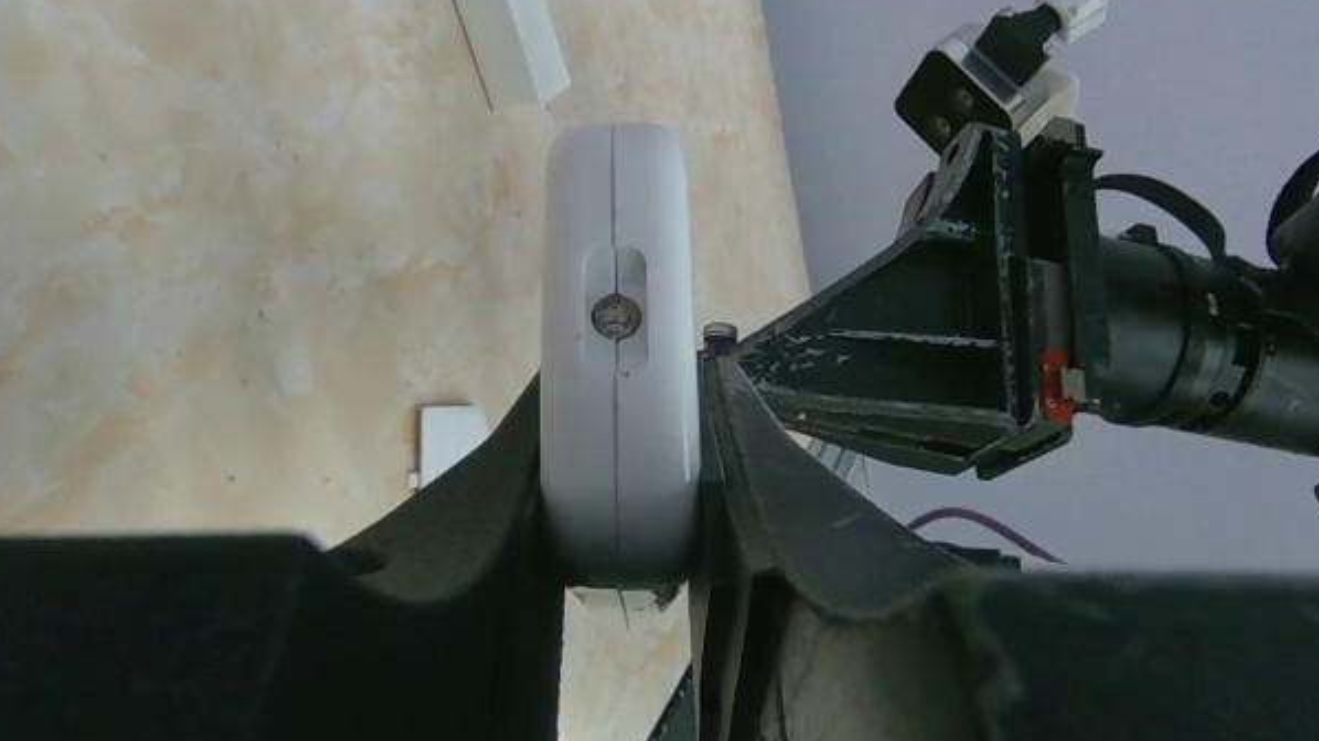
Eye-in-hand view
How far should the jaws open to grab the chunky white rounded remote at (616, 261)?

around 1.6 centimeters

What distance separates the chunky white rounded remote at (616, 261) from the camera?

around 10.5 centimeters

